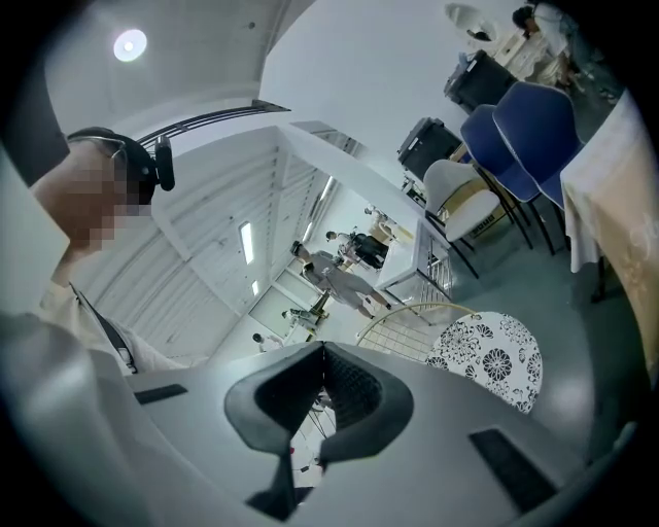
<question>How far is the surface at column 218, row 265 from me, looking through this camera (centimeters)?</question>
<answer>219 cm</answer>
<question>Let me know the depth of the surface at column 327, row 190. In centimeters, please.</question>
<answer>376 cm</answer>
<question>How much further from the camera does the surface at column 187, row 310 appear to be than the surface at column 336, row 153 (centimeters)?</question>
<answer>54 cm</answer>
